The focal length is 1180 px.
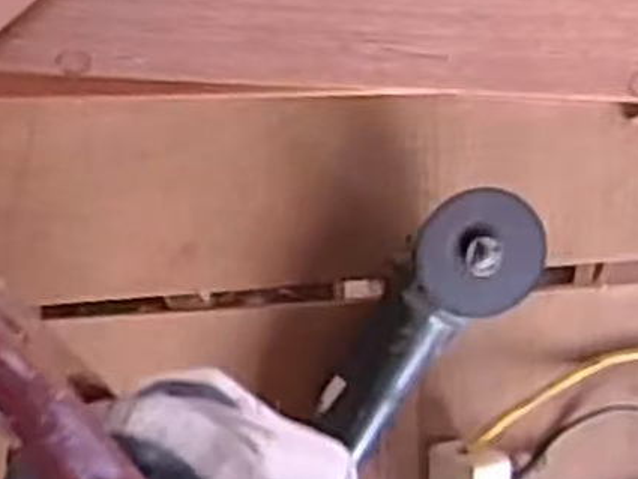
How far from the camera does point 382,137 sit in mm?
936

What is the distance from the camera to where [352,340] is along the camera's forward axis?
36.97 inches

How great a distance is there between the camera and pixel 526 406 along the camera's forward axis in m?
1.02

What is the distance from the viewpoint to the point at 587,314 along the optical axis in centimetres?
102.3

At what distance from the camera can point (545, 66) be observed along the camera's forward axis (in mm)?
410

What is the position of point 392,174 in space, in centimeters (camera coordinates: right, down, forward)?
(5.6, -5.2, 95.5)

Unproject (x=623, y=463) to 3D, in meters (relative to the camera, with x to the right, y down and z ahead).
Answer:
(0.246, 0.183, 1.045)

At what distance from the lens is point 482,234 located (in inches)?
35.27

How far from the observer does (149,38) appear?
1.240 feet

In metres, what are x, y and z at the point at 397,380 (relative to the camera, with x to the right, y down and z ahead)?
(0.058, 0.109, 0.947)

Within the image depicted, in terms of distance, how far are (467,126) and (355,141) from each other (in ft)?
0.29

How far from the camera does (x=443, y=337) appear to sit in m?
0.94

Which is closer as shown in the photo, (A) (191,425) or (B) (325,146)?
(A) (191,425)

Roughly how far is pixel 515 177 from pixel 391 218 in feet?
0.34

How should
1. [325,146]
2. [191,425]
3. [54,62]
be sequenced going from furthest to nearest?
[325,146] → [54,62] → [191,425]

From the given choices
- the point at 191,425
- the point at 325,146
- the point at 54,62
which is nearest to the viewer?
the point at 191,425

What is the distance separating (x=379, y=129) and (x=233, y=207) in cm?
12.8

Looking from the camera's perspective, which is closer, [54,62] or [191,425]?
[191,425]

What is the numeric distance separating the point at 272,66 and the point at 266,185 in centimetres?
54.0

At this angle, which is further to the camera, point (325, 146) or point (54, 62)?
point (325, 146)

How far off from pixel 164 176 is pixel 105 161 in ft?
0.16

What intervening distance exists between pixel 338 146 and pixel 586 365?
0.28 meters

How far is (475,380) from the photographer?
1.00m
